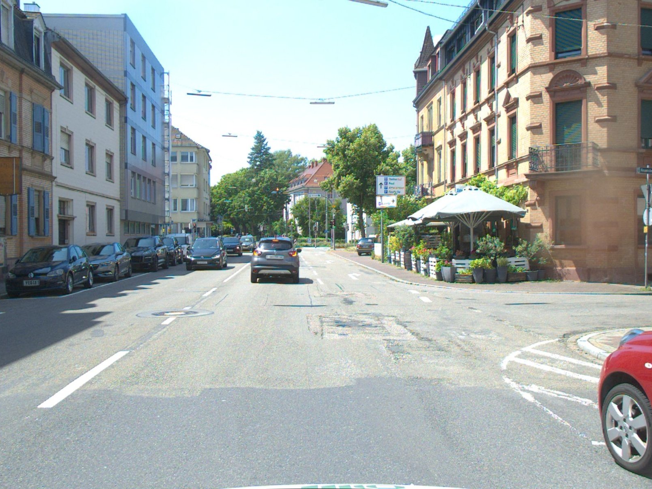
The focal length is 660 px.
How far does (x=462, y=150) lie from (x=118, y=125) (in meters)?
20.9

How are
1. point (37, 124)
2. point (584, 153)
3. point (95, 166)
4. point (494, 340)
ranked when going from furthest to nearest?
point (95, 166) > point (37, 124) > point (584, 153) > point (494, 340)

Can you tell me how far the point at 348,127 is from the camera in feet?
222

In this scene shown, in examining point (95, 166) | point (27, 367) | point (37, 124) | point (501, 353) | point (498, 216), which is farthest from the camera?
point (95, 166)

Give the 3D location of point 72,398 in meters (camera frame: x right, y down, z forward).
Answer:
(-2.43, 1.40, 6.29)

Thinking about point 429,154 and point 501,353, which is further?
point 429,154

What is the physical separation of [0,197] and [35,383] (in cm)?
1804

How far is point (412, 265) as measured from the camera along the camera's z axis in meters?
32.9

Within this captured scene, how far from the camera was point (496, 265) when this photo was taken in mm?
25445

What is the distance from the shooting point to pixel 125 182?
41.2 metres

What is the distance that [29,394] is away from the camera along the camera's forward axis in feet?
21.2

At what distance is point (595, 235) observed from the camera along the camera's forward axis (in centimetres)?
2477

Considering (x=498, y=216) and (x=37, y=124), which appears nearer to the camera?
(x=37, y=124)

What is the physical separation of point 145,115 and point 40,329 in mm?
37683

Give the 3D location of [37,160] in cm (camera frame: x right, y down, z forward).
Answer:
(-1200, -332, 2720)

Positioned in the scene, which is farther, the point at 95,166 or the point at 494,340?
the point at 95,166

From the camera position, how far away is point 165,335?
10.4 meters

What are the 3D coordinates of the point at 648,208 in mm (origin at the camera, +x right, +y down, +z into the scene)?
(10938, -1165, 22477)

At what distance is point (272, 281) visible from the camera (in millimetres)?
23374

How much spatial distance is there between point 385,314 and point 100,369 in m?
7.52

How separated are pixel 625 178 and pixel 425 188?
20.4m

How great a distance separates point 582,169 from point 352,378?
19244 millimetres

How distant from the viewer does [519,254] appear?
2535 centimetres
